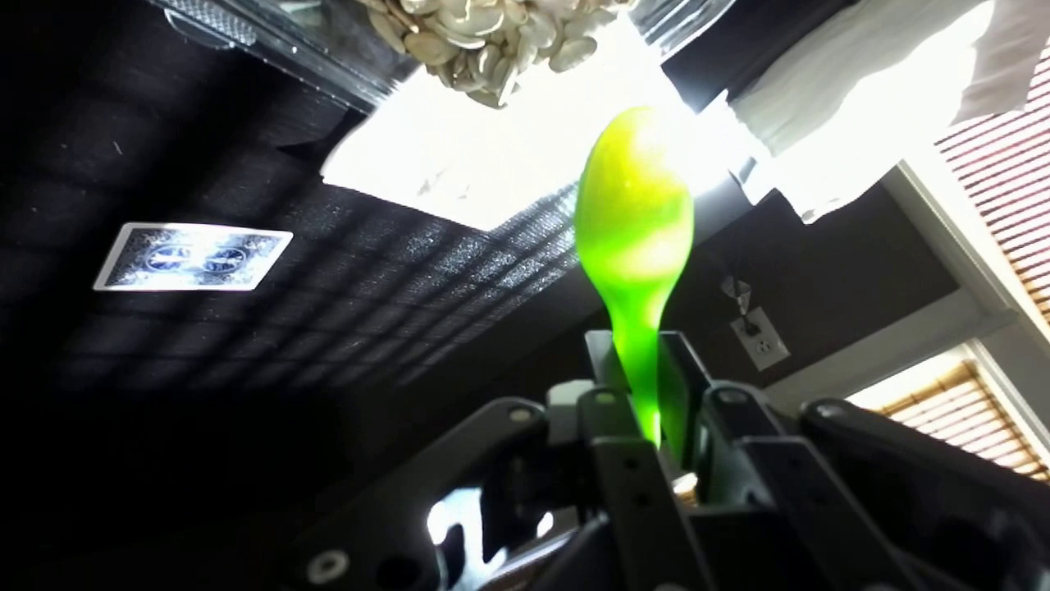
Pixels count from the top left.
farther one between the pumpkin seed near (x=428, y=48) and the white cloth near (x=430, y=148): the white cloth
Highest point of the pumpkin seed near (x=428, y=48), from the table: 5cm
